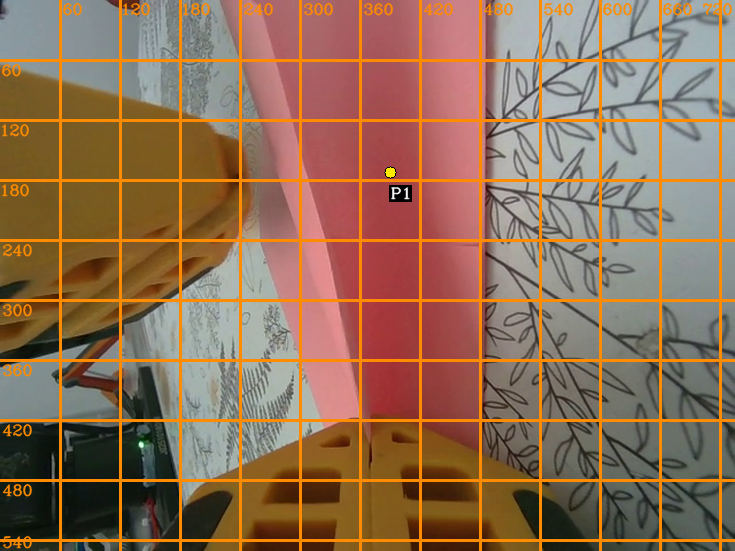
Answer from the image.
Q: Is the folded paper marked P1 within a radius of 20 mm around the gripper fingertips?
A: no
